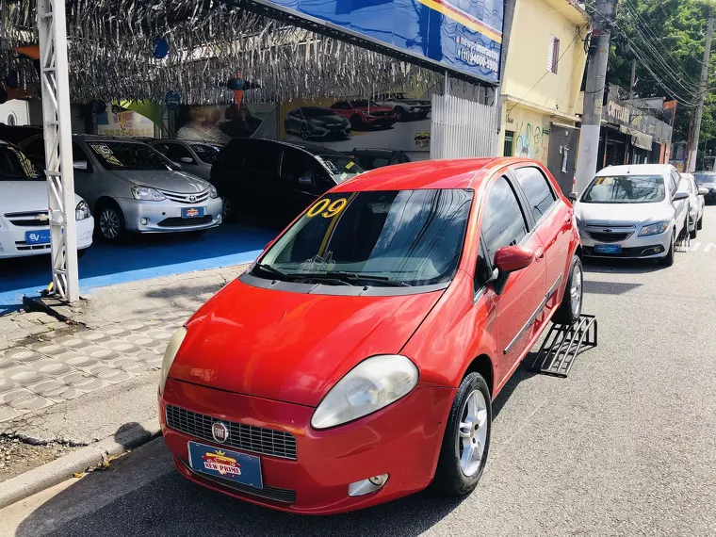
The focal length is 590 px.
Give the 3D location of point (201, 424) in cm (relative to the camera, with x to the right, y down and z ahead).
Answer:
(-75, 75, 282)

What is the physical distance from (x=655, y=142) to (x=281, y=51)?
103 feet

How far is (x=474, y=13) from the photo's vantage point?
1345cm

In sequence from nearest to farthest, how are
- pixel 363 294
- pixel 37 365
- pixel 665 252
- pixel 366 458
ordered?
pixel 366 458, pixel 363 294, pixel 37 365, pixel 665 252

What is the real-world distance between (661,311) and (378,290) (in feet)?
16.2

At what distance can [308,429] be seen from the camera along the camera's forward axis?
101 inches

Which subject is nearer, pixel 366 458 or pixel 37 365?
pixel 366 458

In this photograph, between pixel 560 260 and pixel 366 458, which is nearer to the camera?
pixel 366 458

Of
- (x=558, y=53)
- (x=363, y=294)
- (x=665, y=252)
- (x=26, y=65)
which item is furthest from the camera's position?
(x=558, y=53)

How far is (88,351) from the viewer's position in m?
5.24

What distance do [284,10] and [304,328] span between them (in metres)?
6.43

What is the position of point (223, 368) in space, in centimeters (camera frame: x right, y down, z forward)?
(-65, 48, 285)

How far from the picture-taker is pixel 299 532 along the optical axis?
2859 mm

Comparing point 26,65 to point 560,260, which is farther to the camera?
point 26,65

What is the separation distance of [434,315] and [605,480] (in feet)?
4.52

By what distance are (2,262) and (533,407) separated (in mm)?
7089

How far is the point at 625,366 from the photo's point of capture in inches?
199

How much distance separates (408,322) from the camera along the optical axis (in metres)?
2.95

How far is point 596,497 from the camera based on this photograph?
3100 millimetres

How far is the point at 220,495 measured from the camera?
3.19 m

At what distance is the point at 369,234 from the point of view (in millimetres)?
3812

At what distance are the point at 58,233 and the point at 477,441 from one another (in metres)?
4.99

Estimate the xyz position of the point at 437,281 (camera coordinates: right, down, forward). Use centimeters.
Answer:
(45, 7, 332)
